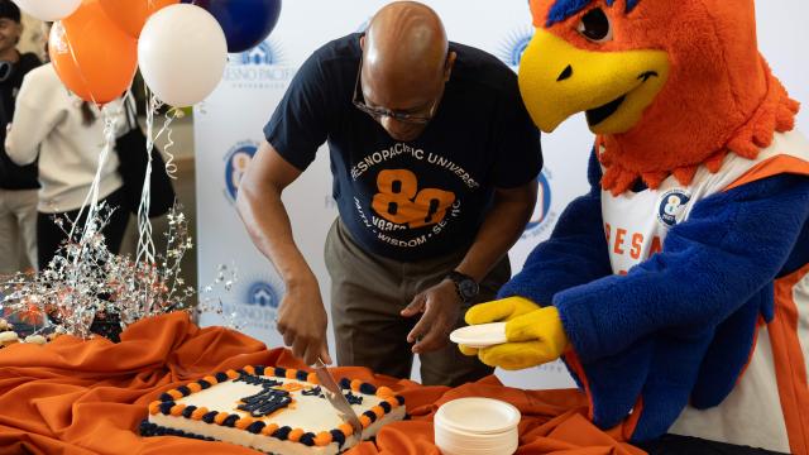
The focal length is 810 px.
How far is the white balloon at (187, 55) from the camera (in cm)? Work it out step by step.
Edges: (182, 3), (182, 108)
Actual size ≈ 21.6 cm
Apparent size = 108 - 3 = 105 px
Distance = focal length * actual size / apparent size = 810 * 21.6 / 105 = 166.6 cm
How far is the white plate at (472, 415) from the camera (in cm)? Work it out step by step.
Edges: (435, 413), (521, 418)
Actual size ≈ 12.9 cm
Apparent size = sqrt((521 - 435)^2 + (418 - 413)^2) = 86 px
Distance = focal length * actual size / apparent size = 810 * 12.9 / 86 = 121.5 cm
